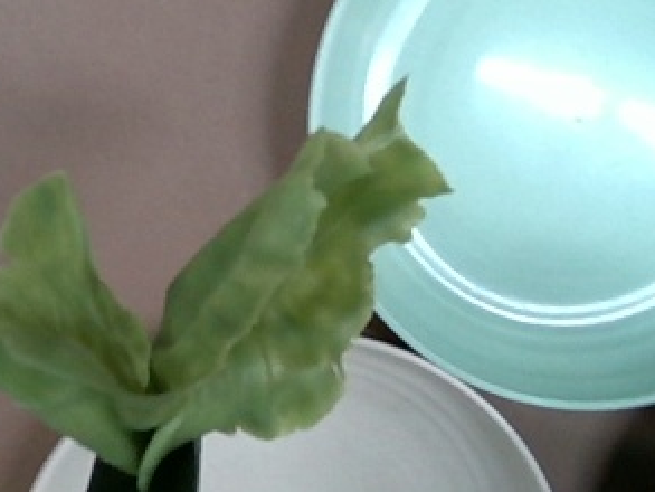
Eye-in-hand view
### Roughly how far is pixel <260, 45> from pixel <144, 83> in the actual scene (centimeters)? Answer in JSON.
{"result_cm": 4.3}

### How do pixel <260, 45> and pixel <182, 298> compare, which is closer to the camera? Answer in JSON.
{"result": "pixel <182, 298>"}

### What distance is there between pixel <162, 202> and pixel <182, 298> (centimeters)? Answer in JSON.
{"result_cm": 16.4}

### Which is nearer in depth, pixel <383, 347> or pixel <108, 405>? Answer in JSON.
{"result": "pixel <108, 405>"}

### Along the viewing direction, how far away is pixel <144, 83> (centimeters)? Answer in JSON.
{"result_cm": 29.6}

